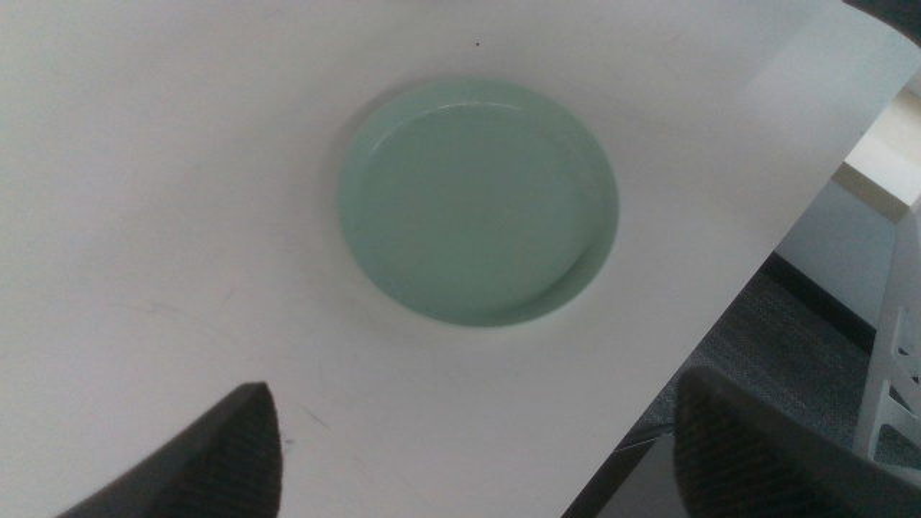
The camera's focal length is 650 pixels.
Check the distance from my fingertips to the green bowl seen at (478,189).
(a) 23.6 centimetres (b) 33.7 centimetres (c) 16.5 centimetres
Answer:
b
